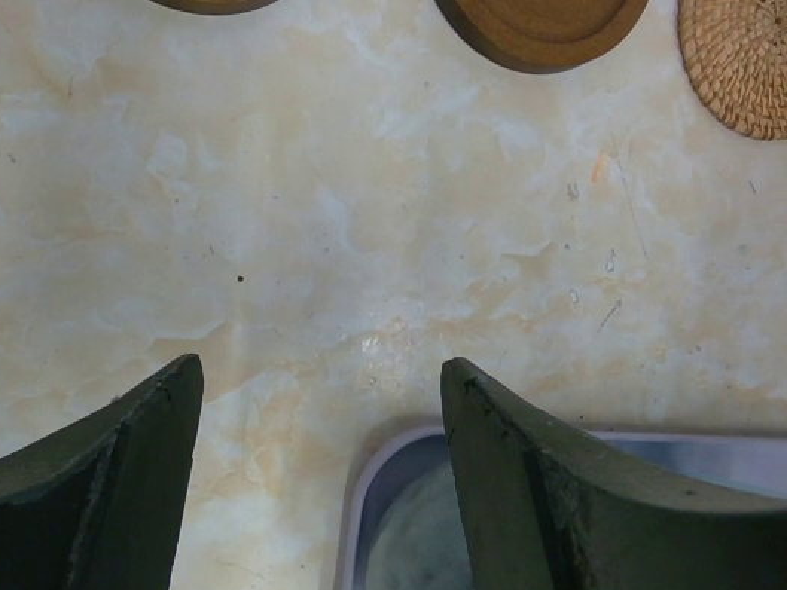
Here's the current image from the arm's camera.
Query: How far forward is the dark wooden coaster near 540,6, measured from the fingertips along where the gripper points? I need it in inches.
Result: Approx. 6.5in.
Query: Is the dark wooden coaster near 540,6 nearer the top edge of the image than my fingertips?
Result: Yes.
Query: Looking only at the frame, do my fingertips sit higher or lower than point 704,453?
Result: Higher.
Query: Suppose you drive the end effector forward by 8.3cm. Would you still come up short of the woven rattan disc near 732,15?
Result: Yes.
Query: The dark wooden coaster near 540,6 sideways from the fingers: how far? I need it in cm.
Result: 9.0cm to the right.
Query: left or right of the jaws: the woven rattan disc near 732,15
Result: Right.
